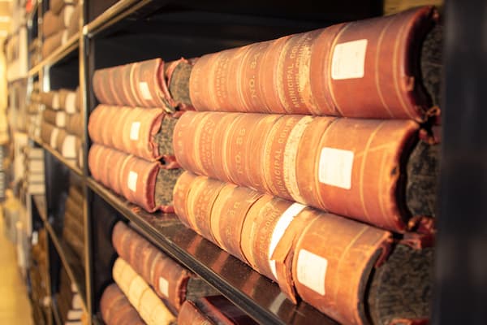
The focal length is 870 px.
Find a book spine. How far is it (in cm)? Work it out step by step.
Pixel: (323, 72)
Endpoints: (189, 87), (418, 60)
Span in pixels = sqrt((418 - 189)^2 + (87 - 60)^2) = 231 px
True span ≈ 29.2 cm
Depth = focal length * true span / span in pixels = 870 * 29.2 / 231 = 110.0 cm
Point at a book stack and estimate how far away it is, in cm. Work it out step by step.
Pixel: (138, 130)
Endpoints: (133, 201), (143, 62)
Span in pixels = sqrt((143 - 133)^2 + (201 - 62)^2) = 139 px
True span ≈ 29.7 cm
Depth = focal length * true span / span in pixels = 870 * 29.7 / 139 = 185.9 cm
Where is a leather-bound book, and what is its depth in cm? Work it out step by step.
Pixel: (309, 160)
Endpoints: (173, 136), (433, 179)
Span in pixels = sqrt((433 - 173)^2 + (179 - 136)^2) = 264 px
True span ≈ 34.5 cm
Depth = focal length * true span / span in pixels = 870 * 34.5 / 264 = 113.7 cm
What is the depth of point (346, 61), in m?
1.063
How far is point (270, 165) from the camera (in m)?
1.246
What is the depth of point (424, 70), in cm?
98.5
